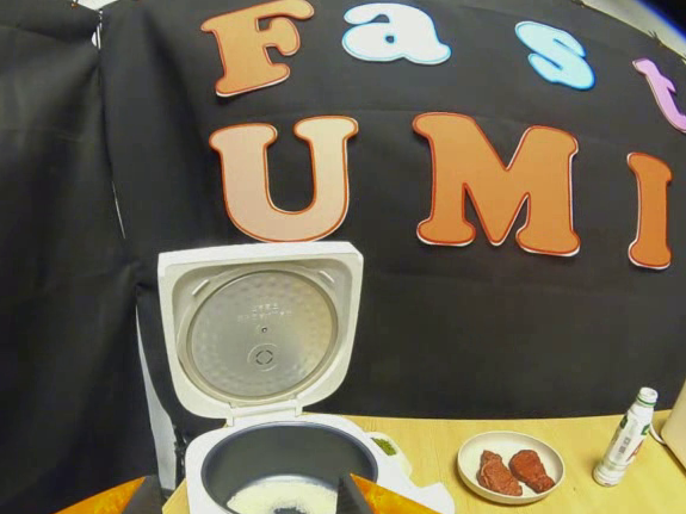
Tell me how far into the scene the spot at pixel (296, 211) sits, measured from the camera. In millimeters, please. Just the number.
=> 808
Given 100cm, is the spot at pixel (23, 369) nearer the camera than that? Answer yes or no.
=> yes
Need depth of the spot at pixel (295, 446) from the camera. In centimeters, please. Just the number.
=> 45.1
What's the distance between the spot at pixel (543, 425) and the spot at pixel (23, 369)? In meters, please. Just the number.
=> 1.077
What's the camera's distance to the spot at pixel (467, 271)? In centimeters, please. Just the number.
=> 74.5
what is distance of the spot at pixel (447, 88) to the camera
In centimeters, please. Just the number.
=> 70.4
